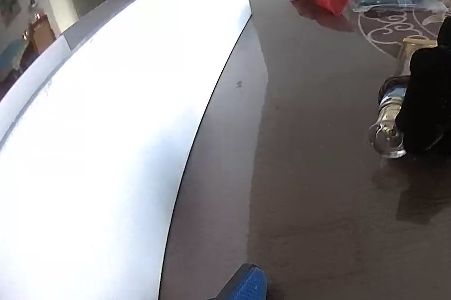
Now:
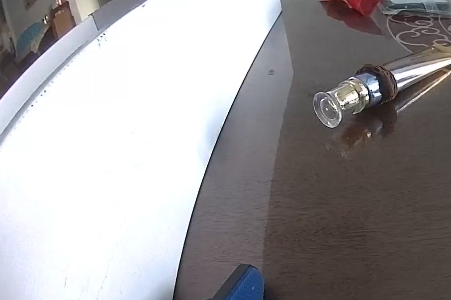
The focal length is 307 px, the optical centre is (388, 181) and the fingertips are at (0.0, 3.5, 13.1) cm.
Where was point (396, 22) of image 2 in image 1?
[368, 19]
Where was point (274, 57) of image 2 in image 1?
[246, 60]
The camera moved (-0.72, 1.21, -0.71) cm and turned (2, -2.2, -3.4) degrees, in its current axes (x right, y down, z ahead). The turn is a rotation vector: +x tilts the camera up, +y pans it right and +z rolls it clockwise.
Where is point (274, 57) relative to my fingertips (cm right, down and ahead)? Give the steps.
Match in image 1: (246, 60)
Lens distortion: too large to triangulate
Depth ≈ 24.5 cm
Right of the camera ≈ -10.2 cm
Down from the camera ≈ -11.1 cm
Offset = (right, down, depth) − fingertips = (-10.2, -11.1, 24.5) − (0.0, 3.5, 13.1) = (-10.2, -14.6, 11.4) cm
Is that point where the fingertips would close? no
